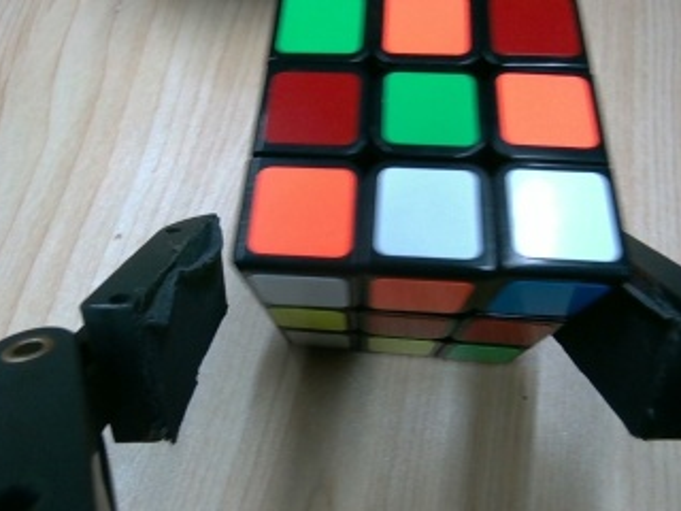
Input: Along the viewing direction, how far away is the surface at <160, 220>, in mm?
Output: Approximately 131 mm.
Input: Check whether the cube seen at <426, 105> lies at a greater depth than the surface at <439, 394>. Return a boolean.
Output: False
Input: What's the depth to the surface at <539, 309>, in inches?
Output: About 2.7 in.
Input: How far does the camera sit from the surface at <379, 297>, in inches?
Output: Its depth is about 2.7 in.
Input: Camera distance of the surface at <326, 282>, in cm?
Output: The surface at <326, 282> sits about 6.3 cm away.
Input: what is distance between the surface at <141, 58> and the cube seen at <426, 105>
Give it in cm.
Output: I get 12.8 cm.
